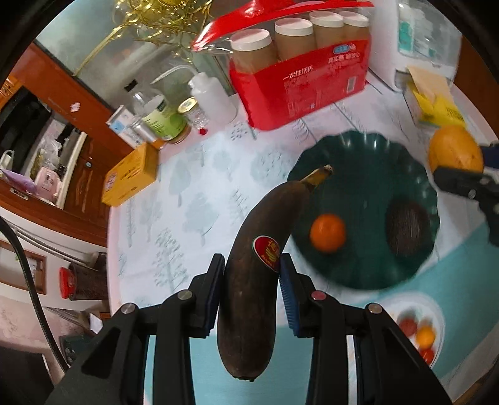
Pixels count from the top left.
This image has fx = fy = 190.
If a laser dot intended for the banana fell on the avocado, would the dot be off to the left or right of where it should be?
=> Right
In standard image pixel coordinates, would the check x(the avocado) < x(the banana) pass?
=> No
